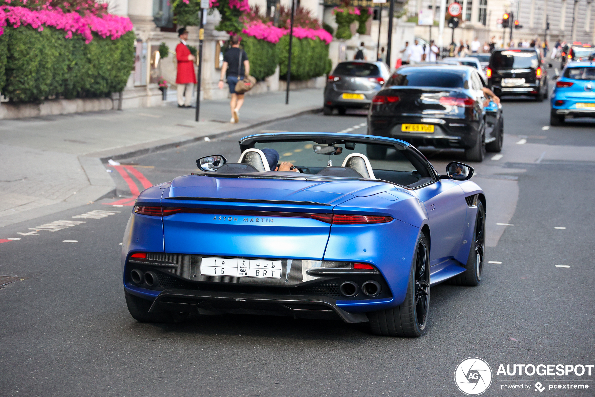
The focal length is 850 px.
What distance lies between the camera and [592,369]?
4.59 metres

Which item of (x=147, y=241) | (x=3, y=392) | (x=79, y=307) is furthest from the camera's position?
(x=79, y=307)

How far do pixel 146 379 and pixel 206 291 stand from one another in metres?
0.63

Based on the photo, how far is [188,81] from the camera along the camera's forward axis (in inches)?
910

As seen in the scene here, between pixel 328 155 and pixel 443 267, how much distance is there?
1135 millimetres

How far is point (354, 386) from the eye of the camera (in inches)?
165

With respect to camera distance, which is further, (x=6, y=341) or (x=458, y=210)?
(x=458, y=210)

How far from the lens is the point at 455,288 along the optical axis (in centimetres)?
666

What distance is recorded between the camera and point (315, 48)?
36.8 meters

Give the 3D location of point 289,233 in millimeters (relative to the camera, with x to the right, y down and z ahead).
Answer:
(-42, 186, 4500)

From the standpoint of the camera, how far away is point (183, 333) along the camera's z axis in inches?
200

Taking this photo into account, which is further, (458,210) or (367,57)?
(367,57)

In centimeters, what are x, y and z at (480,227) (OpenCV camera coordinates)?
(150, 24, 696)

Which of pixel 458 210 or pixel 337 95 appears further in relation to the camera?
pixel 337 95

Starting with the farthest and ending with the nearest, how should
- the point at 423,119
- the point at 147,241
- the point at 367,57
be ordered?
the point at 367,57 → the point at 423,119 → the point at 147,241

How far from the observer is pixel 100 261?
7.17 meters

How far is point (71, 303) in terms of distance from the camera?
5.77 m

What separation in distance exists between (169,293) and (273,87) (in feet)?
96.4

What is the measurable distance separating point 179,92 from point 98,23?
439cm

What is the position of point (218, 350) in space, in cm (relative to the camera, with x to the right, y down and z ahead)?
(-44, 85, 474)

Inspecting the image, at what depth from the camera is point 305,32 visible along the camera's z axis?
1414 inches

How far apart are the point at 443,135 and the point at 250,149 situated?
371 inches

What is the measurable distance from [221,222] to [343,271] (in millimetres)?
703
